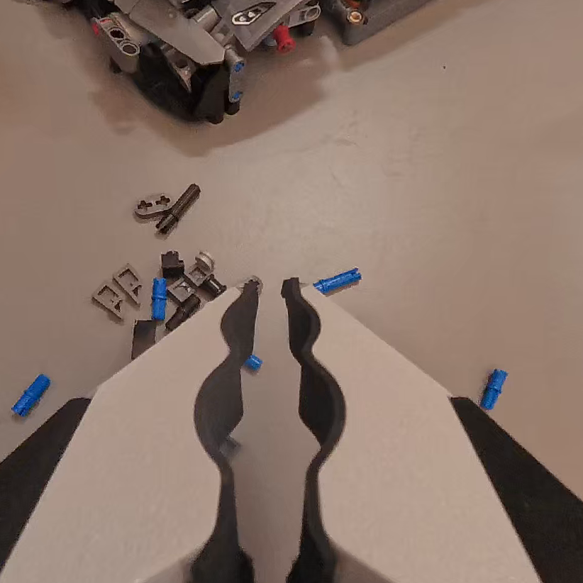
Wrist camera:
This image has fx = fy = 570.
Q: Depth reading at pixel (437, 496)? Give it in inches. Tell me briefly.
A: The depth of pixel (437, 496) is 3.0 in.
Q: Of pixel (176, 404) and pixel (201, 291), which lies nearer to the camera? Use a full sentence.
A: Between pixel (176, 404) and pixel (201, 291), the one closer to the camera is pixel (176, 404).
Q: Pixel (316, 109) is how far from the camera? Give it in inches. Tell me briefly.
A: The photo places pixel (316, 109) at a depth of 10.0 in.
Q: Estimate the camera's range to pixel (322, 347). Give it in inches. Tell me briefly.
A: By my estimate, pixel (322, 347) is 4.2 in from the camera.
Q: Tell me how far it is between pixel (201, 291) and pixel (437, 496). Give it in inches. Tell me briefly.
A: Pixel (201, 291) and pixel (437, 496) are 6.2 in apart.
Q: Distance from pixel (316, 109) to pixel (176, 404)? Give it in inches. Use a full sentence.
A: The real-world distance between pixel (176, 404) and pixel (316, 109) is approximately 7.5 in.
